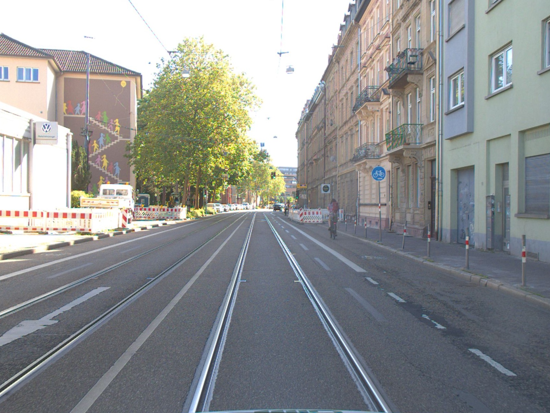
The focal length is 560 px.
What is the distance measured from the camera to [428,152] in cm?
2513

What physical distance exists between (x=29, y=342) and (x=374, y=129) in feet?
107

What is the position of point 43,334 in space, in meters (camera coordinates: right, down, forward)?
(-2.70, 1.42, 6.45)

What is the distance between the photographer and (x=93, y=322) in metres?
7.21

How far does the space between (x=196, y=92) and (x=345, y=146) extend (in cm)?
1683

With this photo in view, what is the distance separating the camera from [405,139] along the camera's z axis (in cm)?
2598

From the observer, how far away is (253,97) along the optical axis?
5675 centimetres

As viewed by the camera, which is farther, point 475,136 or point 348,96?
point 348,96

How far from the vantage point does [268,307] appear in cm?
854

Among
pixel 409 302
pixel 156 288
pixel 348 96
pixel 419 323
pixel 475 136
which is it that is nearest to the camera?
pixel 419 323

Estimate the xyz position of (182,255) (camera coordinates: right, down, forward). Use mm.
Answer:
(-2746, 1400, 16506)

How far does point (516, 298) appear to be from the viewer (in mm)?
9940

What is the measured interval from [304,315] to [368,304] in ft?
4.69

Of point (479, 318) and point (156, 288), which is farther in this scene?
point (156, 288)

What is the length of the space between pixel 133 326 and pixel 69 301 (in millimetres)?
2315

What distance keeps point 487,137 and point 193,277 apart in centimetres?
1188

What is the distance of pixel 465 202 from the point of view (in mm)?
21503

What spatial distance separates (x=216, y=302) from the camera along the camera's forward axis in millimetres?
8763

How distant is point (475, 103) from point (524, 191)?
14.8ft

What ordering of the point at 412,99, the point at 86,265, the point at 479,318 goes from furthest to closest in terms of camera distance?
the point at 412,99
the point at 86,265
the point at 479,318

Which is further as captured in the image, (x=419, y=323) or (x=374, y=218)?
(x=374, y=218)

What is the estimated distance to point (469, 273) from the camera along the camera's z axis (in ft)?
41.5

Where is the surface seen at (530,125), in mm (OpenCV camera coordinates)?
(7238, -2189, 15776)
